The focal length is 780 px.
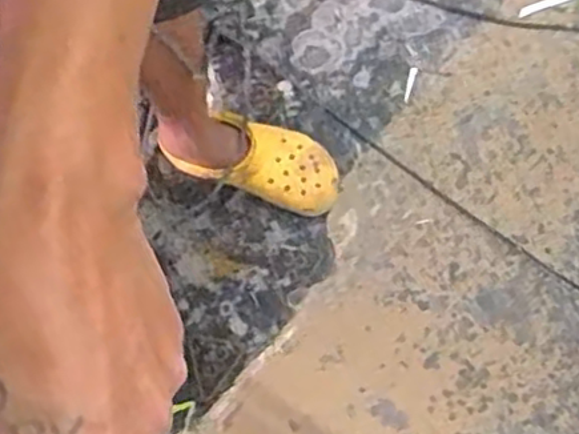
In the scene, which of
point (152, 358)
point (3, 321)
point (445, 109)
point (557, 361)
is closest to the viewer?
point (3, 321)

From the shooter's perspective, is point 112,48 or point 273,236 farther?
point 273,236

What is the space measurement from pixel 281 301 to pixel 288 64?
0.367 meters

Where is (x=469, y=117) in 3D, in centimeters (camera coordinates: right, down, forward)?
(27.2, -15.0, 114.8)

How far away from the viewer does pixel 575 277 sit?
107.8 cm

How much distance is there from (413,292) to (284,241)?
0.660ft

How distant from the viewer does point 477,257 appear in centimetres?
110.2

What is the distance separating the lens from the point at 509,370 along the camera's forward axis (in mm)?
1059

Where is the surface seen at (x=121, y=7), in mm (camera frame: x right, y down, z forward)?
(-58, -73, 278)

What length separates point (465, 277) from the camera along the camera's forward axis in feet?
3.601

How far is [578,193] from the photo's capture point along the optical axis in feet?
3.653

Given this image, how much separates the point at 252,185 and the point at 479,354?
40.2 centimetres

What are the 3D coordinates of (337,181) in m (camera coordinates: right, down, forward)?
(0.071, -0.052, 1.141)

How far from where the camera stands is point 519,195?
1.115m

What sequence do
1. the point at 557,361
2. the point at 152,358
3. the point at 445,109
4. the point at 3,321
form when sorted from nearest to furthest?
the point at 3,321
the point at 152,358
the point at 557,361
the point at 445,109

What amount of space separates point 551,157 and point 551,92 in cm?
10.9

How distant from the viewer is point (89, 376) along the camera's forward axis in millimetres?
273

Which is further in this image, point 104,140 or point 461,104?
point 461,104

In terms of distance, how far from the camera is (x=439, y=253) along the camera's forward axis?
111.1cm

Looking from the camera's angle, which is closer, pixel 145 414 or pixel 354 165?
pixel 145 414

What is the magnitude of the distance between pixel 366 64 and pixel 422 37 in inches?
3.84

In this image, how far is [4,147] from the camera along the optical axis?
0.261 meters

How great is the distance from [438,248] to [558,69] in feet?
1.129
